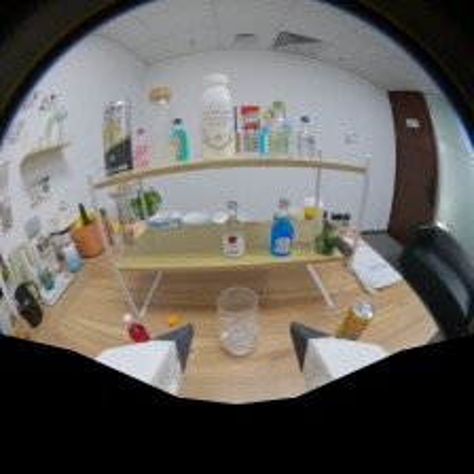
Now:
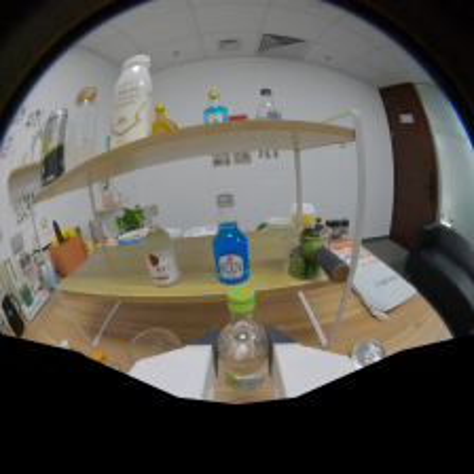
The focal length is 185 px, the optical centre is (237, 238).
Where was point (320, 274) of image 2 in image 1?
[336, 252]
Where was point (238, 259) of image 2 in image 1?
[288, 240]
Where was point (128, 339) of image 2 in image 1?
[176, 307]
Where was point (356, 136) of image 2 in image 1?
[366, 171]
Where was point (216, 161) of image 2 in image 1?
hidden
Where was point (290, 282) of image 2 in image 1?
[316, 256]
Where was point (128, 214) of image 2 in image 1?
[142, 196]
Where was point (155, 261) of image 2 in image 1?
[233, 240]
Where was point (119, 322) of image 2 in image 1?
[163, 294]
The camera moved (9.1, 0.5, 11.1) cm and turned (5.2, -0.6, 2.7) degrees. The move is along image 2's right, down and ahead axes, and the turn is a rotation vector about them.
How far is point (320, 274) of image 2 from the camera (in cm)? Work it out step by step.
In image 1: (336, 252)
Lens distortion: too large to triangulate
Depth by eye ≈ 20.4 cm
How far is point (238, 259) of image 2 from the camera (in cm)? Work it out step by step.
In image 1: (288, 240)
Lens distortion: small
Corrected for the turn = (288, 240) rotated by (-5.2, 0.6, -2.7) degrees = (291, 254)
Parallax in x = 291 − 238 = 53 px
Pixels from centre = 291 − 237 = 54 px
Depth = (focal length × move right − pixels from centre × move ahead) / parallax = (185 × 9.1 − 54 × 11.1) / 53 = (1683.5 − 599.4) / 53 = 1084.1 / 53 = 20.5 cm
